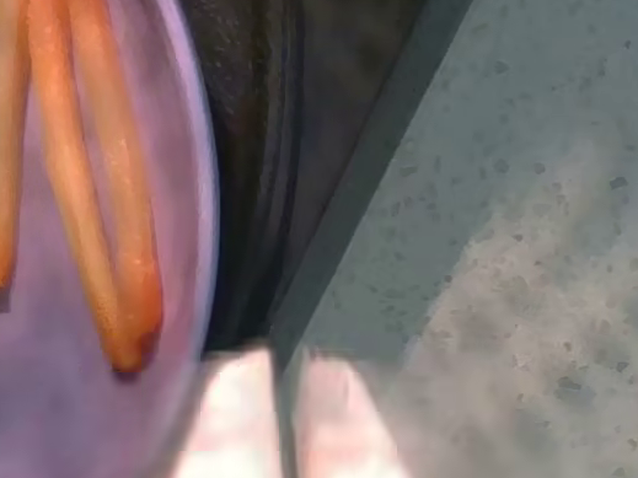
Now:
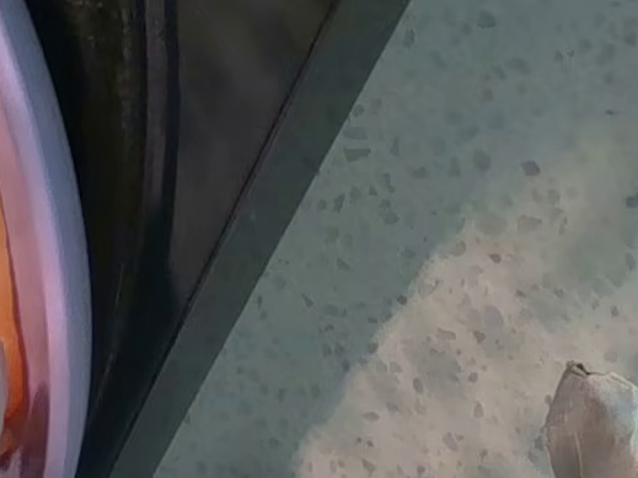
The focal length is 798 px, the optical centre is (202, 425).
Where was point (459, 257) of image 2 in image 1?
[490, 240]
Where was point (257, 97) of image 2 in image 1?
[358, 94]
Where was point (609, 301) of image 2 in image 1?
[604, 261]
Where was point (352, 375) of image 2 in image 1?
[410, 345]
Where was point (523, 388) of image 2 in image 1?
[546, 338]
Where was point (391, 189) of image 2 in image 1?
[436, 194]
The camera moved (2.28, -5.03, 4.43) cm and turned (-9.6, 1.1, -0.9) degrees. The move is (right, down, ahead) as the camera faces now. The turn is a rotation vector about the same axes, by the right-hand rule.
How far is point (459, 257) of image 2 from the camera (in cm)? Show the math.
In image 1: (490, 240)
Lens distortion: small
Without the rotation = (490, 240) rotated by (9.6, -1.1, 0.9) degrees = (492, 99)
Disparity in y = 99 - 257 = -158 px
Pixels from centre = 99 - 425 = -326 px
Depth = (focal length * move down - pixels from centre * move ahead) / disparity = (798 * (-5.03) - (-326) * 4.43) / (-158) = (-4013.94 - (-1444.18)) / (-158) = -2569.76 / (-158) = 16.3 cm
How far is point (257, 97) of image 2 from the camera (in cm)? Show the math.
In image 1: (358, 94)
Lens distortion: small
Without the rotation = (358, 94) rotated by (9.6, -1.1, 0.9) degrees = (362, -72)
Disparity in y = -72 - 97 = -169 px
Pixels from centre = -72 - 425 = -497 px
Depth = (focal length * move down - pixels from centre * move ahead) / disparity = (798 * (-5.03) - (-497) * 4.43) / (-169) = (-4013.94 - (-2201.71)) / (-169) = -1812.23 / (-169) = 10.7 cm
